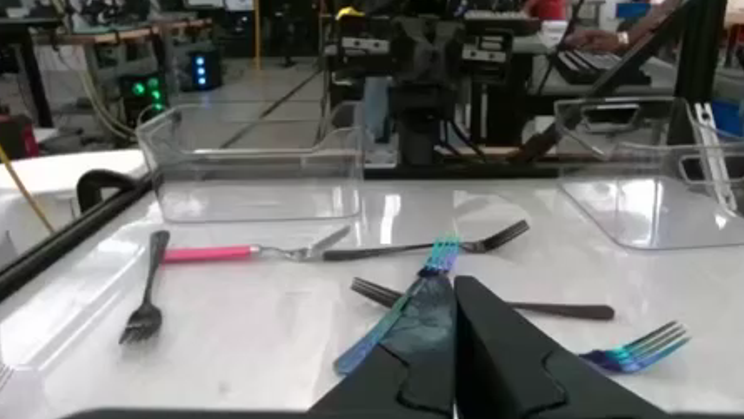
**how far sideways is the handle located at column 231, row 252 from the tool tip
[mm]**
169 millimetres to the left

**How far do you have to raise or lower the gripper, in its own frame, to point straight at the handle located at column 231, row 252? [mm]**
154 millimetres down

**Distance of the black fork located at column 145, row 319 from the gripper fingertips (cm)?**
36.9 centimetres

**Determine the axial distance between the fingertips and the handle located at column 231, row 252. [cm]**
37.5 centimetres

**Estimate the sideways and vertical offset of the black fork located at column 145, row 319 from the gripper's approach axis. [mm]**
203 millimetres to the left and 160 millimetres down

